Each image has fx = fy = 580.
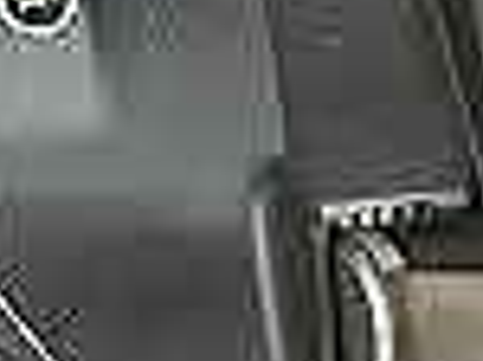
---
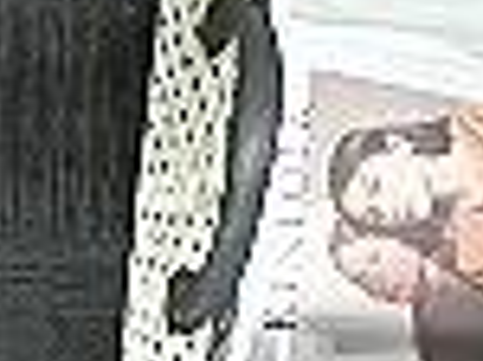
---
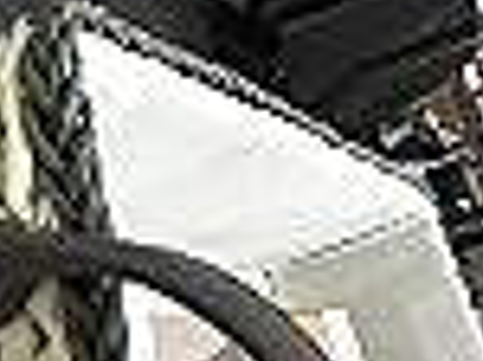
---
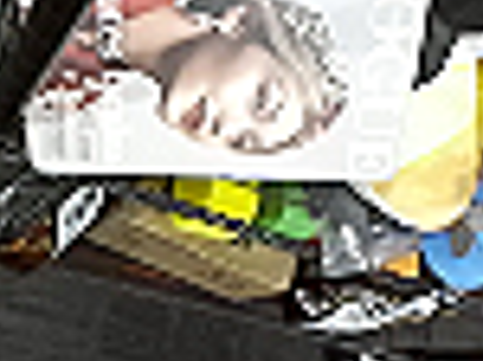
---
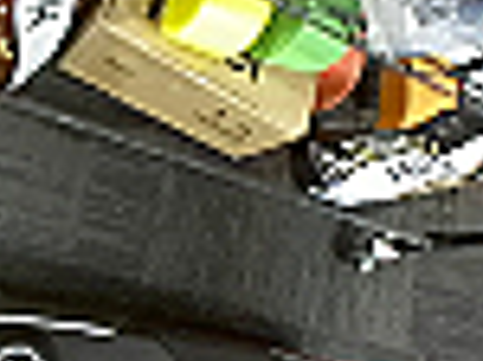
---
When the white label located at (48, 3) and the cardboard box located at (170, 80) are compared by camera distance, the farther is the cardboard box.
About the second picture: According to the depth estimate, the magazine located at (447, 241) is 35.4 centimetres from the camera.
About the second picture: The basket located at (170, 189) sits 32.7 centimetres from the camera.
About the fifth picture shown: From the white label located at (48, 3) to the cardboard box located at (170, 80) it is 14.8 centimetres.
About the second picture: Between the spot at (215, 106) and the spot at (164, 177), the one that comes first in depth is the spot at (215, 106).
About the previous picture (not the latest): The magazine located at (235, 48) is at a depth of 37.8 centimetres.
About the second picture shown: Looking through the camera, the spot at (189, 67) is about 32.0 centimetres away.
